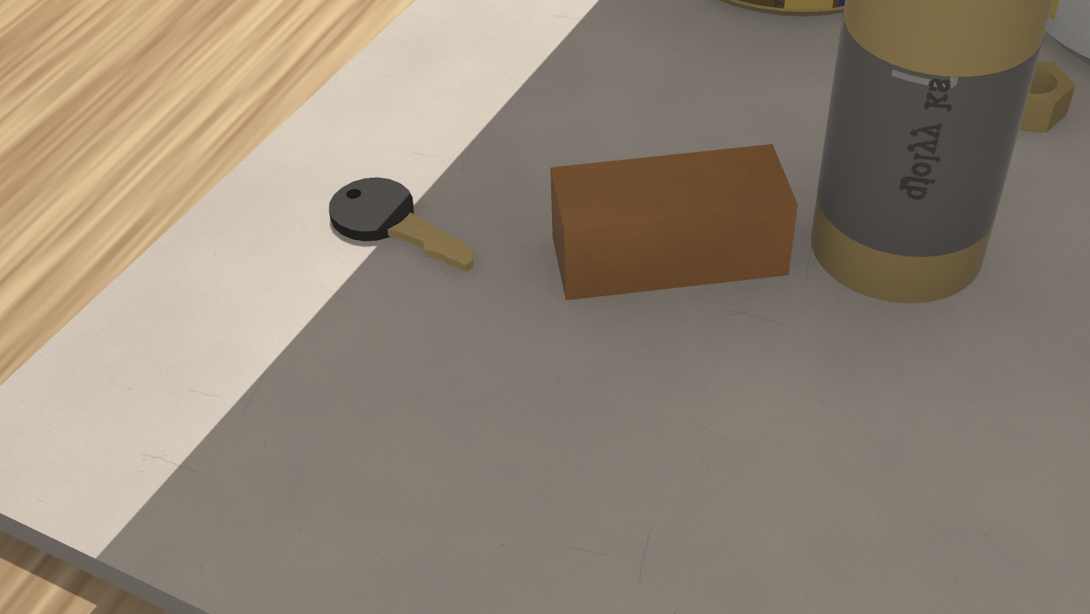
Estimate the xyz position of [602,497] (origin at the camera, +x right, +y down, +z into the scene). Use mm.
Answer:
(12, 40, 284)

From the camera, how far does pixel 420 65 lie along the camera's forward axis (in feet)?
1.315

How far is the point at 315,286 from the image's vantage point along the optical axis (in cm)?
33.3

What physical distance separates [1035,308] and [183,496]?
20.0cm

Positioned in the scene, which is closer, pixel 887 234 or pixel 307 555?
pixel 307 555

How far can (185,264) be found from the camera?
0.340 metres

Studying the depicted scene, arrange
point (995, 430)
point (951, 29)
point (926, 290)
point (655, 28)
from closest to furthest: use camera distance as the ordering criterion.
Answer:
point (951, 29), point (995, 430), point (926, 290), point (655, 28)

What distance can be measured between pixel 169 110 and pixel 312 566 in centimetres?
18.1

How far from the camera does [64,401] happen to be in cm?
30.8

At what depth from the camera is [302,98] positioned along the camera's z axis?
15.91 inches

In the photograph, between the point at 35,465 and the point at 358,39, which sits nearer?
the point at 35,465

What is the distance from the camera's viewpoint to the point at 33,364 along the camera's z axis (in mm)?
317

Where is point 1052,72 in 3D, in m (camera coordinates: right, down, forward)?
(0.139, -0.064, 0.372)

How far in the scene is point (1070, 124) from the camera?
0.372m

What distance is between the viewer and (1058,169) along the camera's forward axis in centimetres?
35.8

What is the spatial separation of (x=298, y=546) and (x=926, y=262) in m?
0.156

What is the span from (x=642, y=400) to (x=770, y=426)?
0.094ft
